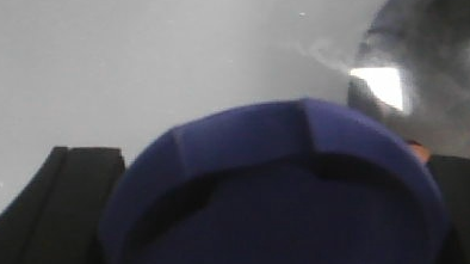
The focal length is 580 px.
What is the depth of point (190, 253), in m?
0.085
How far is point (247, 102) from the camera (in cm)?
32.7
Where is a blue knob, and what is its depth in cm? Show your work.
Location: (274, 233)
Endpoints: (100, 237), (444, 237)
Size in pixels = 444 - 100 = 344 px
Real size ≈ 5.2 cm
Distance from the camera = focal length * real size / size in pixels = 580 * 5.2 / 344 = 8.8 cm
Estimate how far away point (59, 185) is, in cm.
9.5
